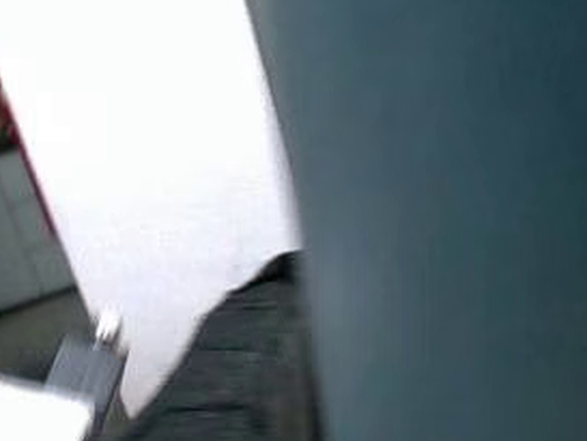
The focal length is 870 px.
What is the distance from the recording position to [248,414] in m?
0.069

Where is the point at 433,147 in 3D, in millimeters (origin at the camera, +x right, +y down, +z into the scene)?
(8, -4, 47)

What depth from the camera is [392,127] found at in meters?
0.048

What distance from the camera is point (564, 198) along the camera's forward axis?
0.045 metres

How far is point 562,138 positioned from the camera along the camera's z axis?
4.4 centimetres

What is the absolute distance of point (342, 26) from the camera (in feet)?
0.157

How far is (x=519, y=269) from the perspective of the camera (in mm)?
48

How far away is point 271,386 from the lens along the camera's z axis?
0.072m

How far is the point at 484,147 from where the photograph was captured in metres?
0.046

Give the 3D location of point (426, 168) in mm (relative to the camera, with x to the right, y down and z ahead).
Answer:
(8, -3, 48)

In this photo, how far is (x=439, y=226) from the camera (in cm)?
4.9

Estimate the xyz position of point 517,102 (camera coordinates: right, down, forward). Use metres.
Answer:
(0.012, -0.006, 0.044)
